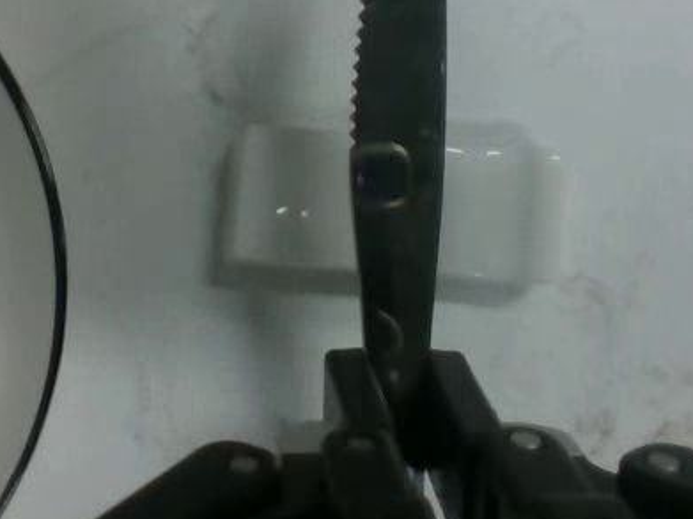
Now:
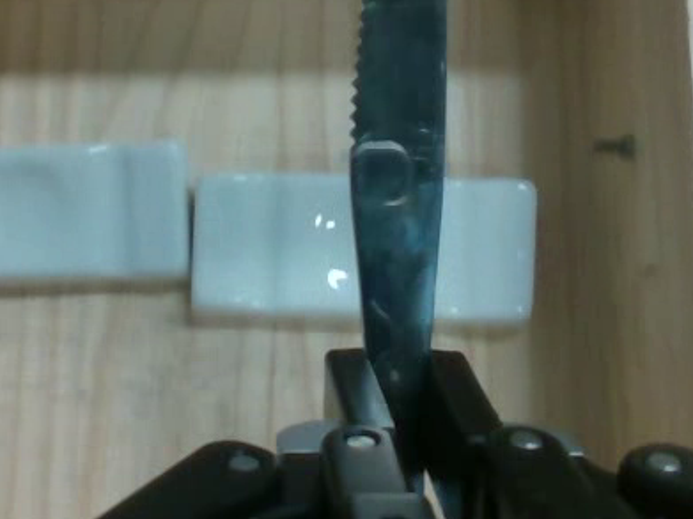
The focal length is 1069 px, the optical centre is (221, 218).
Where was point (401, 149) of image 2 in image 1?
moved
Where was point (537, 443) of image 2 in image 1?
on the gripper
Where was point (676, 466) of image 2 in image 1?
on the gripper
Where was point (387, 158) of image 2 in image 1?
moved
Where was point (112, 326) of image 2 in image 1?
out of view
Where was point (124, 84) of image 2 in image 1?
out of view
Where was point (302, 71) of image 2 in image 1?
out of view
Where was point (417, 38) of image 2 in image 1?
moved
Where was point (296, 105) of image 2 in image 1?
out of view
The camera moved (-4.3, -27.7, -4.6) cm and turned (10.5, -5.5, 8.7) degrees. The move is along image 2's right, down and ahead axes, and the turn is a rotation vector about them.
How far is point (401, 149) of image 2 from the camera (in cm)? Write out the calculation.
In image 1: it moved, so can't triangulate
Depth ~ 17.3 cm
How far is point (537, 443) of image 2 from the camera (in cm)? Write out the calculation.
In image 1: it moves with the camera, so can't triangulate
Depth ~ 13.6 cm
